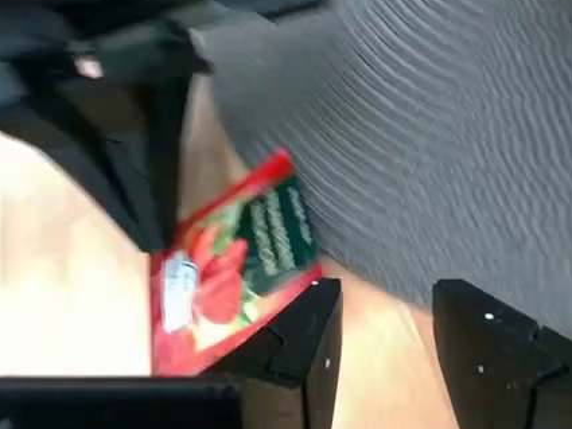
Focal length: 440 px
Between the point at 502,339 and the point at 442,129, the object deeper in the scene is the point at 442,129.
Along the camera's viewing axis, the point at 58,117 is 171 mm out.
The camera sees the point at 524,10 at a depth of 140 mm.
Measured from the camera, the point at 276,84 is 187 mm away.
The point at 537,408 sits 56 mm from the camera.
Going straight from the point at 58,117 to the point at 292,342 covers 140 mm.
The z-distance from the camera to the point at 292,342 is 71 mm.
